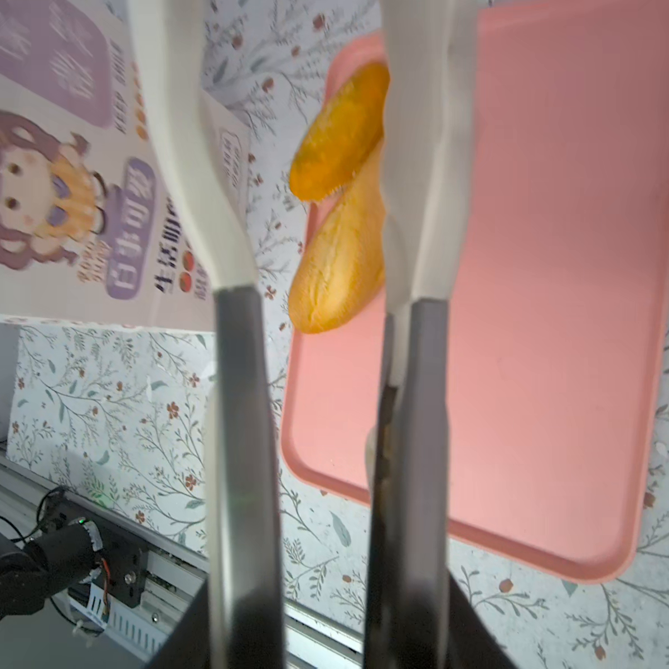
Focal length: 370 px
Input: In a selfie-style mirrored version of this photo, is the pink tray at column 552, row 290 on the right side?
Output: No
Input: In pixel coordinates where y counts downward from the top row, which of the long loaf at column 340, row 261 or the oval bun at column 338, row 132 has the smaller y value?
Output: The oval bun
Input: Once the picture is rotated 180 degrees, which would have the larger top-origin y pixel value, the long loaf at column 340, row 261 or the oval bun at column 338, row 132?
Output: The oval bun
